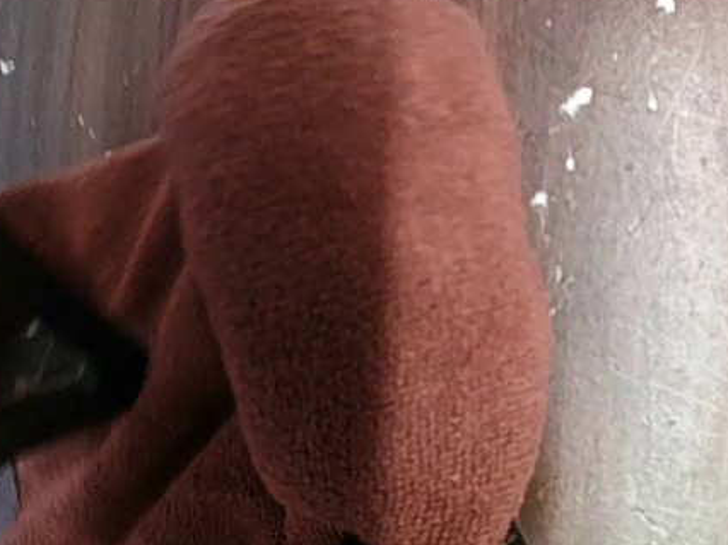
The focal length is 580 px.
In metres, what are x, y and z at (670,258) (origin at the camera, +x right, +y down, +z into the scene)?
(0.063, -0.002, 0.106)

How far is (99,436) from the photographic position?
0.127 m

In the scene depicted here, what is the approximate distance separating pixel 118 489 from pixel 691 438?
130mm

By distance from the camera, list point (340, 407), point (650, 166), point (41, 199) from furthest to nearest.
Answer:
point (41, 199), point (650, 166), point (340, 407)

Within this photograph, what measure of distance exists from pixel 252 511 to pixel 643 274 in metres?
0.094

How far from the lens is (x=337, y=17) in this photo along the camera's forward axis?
4.03 inches

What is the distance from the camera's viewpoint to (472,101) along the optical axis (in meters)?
0.101

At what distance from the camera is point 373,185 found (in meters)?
0.095

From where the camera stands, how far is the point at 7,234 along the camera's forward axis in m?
0.075

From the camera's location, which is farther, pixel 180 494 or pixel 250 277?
pixel 180 494

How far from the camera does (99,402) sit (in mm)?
109

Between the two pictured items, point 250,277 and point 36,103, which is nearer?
point 250,277

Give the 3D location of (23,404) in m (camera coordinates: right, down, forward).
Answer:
(-0.064, 0.025, 0.093)

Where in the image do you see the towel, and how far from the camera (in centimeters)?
(361,272), 9.1 centimeters

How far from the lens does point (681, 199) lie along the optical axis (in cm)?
10.5

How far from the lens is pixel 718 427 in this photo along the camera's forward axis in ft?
0.343
